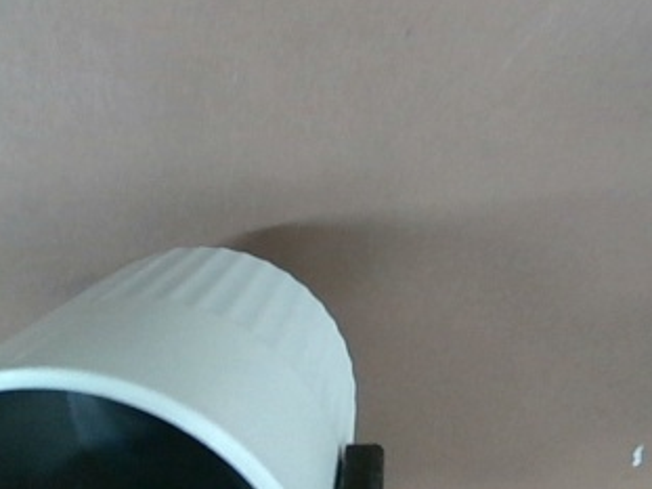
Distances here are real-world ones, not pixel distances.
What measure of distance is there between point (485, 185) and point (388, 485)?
94 mm

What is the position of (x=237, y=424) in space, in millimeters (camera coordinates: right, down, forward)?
(-13, 27, 125)

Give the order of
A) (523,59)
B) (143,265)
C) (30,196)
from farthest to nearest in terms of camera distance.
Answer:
(30,196) > (523,59) > (143,265)

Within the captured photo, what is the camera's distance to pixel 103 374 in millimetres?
124

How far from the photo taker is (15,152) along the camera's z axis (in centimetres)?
23.3

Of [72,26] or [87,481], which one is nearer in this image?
[87,481]

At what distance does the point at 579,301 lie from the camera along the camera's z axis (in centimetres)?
22.9

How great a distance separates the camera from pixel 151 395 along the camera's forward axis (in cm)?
12.3

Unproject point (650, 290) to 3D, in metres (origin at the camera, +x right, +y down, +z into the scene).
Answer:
(0.093, 0.013, 0.226)

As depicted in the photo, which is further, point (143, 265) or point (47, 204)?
point (47, 204)

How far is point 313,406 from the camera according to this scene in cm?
15.1

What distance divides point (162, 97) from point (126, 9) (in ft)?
0.083

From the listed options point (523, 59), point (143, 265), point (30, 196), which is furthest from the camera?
point (30, 196)

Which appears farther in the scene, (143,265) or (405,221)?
(405,221)

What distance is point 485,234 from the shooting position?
0.744ft

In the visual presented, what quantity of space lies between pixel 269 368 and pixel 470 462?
118 mm

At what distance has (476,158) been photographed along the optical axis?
8.75 inches

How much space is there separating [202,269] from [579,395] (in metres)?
0.122

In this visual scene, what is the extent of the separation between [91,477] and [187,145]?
8.9 cm

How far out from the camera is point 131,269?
0.185 meters

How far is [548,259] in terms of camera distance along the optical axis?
8.93 inches

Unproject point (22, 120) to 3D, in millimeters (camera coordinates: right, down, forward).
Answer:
(-85, -35, 231)

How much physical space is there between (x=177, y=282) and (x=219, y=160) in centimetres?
6.9
